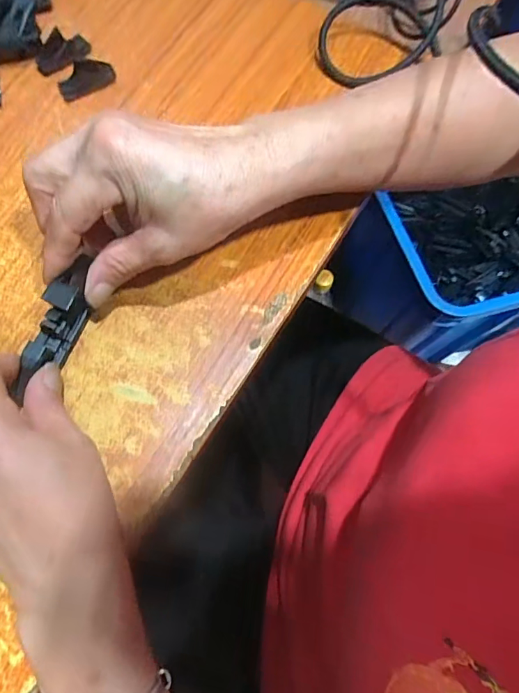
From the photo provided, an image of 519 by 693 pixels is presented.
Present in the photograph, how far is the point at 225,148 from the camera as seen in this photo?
0.23 metres

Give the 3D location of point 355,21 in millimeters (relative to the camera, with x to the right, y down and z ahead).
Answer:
(65, -237, 380)

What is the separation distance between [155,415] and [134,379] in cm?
2.6

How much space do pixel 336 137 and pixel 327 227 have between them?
0.07 meters

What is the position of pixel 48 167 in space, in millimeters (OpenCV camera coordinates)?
(-111, -91, 227)

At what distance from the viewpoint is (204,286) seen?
285mm

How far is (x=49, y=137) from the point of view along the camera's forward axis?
31.8 centimetres

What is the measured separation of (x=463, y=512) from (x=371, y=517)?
0.203 ft

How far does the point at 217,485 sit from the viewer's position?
447 millimetres

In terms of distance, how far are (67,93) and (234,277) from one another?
0.19 m

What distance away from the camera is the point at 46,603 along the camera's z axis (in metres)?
0.16

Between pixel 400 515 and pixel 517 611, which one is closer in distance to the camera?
pixel 517 611

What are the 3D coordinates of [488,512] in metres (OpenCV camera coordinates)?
(0.109, 0.083, 0.222)

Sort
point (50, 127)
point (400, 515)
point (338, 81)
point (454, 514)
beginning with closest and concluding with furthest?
point (454, 514) → point (400, 515) → point (50, 127) → point (338, 81)

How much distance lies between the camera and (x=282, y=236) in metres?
0.31

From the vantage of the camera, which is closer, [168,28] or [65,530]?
[65,530]

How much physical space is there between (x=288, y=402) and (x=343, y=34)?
1.012 ft

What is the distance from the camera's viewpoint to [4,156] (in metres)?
0.31

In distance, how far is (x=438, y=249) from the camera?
2.887 feet

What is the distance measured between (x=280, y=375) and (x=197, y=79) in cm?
26.8

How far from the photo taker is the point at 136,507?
0.735ft

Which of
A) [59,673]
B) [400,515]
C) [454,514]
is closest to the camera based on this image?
[59,673]

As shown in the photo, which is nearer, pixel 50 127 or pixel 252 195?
pixel 252 195
